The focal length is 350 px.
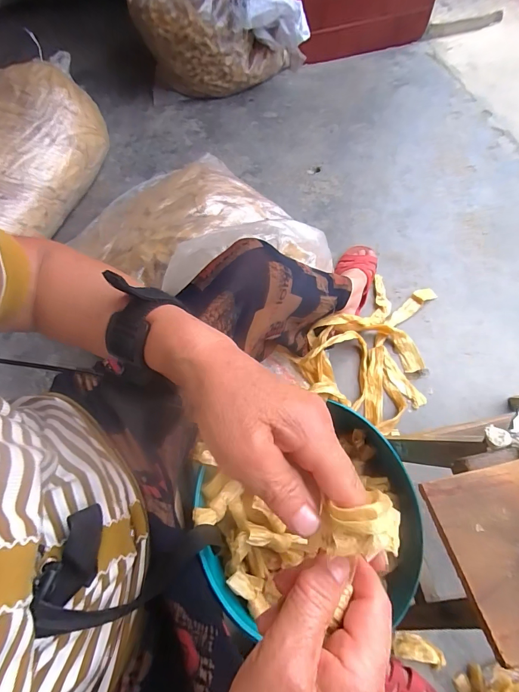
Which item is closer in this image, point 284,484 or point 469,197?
point 284,484

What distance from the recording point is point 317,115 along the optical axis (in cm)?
110.8

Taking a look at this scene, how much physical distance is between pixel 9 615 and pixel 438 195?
3.645ft

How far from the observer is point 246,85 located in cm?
112.9

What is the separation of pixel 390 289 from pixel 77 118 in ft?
3.042

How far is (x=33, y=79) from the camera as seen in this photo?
84.6 cm

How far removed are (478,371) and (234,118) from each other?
1.043m

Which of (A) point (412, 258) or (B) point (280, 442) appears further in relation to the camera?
(A) point (412, 258)

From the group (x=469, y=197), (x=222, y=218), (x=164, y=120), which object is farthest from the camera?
(x=164, y=120)

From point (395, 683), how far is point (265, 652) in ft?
1.696

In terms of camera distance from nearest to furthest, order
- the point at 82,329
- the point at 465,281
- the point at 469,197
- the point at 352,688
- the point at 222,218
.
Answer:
1. the point at 352,688
2. the point at 82,329
3. the point at 222,218
4. the point at 465,281
5. the point at 469,197

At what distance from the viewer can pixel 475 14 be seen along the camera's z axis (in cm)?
124.5

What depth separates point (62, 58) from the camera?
0.994 meters

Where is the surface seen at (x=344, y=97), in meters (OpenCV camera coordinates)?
(0.288, -0.848, 1.144)

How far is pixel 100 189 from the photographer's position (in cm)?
101.7

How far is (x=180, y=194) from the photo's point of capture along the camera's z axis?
2.625 ft

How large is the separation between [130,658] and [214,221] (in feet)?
2.242

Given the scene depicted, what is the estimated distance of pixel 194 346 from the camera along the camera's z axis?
0.697ft

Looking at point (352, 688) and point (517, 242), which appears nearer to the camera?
point (352, 688)

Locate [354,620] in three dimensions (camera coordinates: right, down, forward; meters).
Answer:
(0.048, 0.137, 0.189)

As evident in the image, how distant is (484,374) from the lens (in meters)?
0.748

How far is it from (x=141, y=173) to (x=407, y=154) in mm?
791

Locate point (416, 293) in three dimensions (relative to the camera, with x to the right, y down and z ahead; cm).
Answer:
(35.4, -12.3, 79.7)
